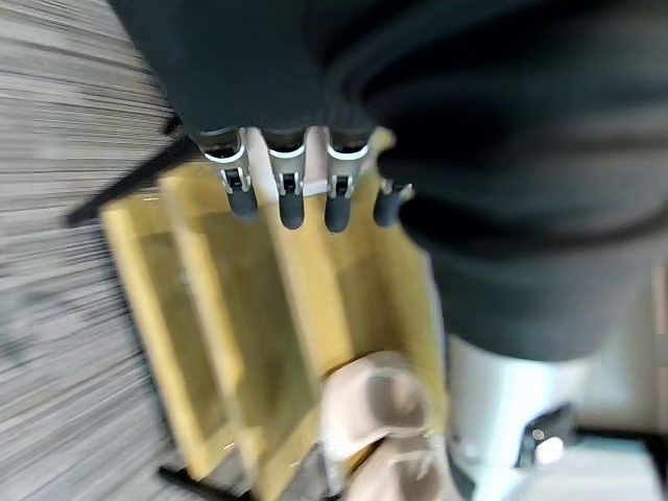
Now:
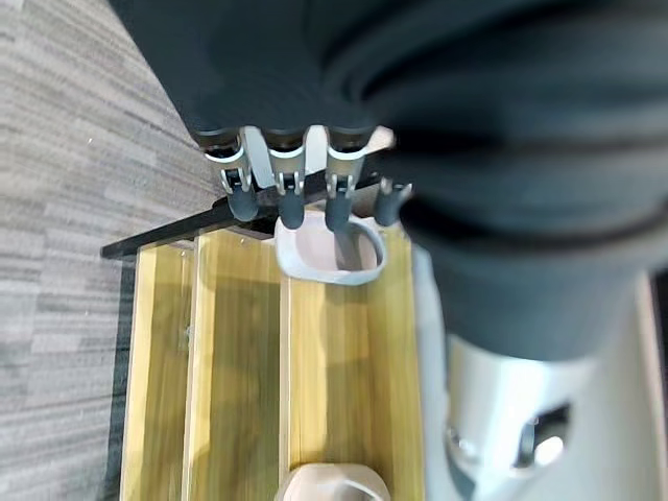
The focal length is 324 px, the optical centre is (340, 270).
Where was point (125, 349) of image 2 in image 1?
[125, 312]
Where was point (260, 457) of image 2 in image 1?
[291, 372]
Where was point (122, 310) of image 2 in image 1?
[107, 276]
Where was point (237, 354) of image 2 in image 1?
[243, 292]
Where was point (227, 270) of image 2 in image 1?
[207, 208]
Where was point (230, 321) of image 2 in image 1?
[226, 263]
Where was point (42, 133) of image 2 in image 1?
out of view
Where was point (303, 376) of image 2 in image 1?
[315, 299]
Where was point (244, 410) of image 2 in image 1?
[265, 339]
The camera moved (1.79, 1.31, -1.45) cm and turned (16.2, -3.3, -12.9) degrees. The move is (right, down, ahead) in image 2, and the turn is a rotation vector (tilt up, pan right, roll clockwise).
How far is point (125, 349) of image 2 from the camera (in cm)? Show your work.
Match in image 1: (125, 312)
Lens distortion: small
Corrected for the turn = (125, 312) rotated by (-16.2, 3.3, 12.9) degrees = (125, 357)
Shift in y = 357 − 349 = 8 px, too small to triangulate
Estimated depth ≈ 65.9 cm
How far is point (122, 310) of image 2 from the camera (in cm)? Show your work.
Match in image 1: (107, 276)
Lens distortion: small
Corrected for the turn = (107, 276) rotated by (-16.2, 3.3, 12.9) degrees = (124, 317)
Shift in y = 317 − 310 = 7 px, too small to triangulate
Estimated depth ≈ 66.0 cm
